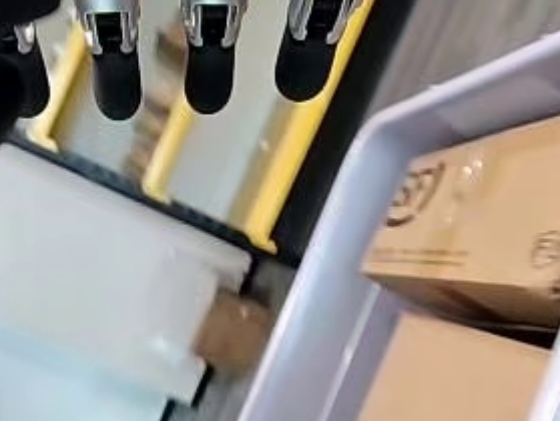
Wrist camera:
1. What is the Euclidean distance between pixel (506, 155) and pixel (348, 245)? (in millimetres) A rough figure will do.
That's roughly 169 millimetres.
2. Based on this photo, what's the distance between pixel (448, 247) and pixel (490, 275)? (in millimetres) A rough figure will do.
Approximately 51 millimetres.
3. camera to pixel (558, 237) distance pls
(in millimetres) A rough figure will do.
About 353 millimetres from the camera.
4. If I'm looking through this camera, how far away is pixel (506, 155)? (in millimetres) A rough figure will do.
It's 422 millimetres away.
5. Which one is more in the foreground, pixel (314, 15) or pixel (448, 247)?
Pixel (314, 15) is nearer.
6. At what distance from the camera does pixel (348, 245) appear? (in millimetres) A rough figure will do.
Roughly 556 millimetres from the viewpoint.
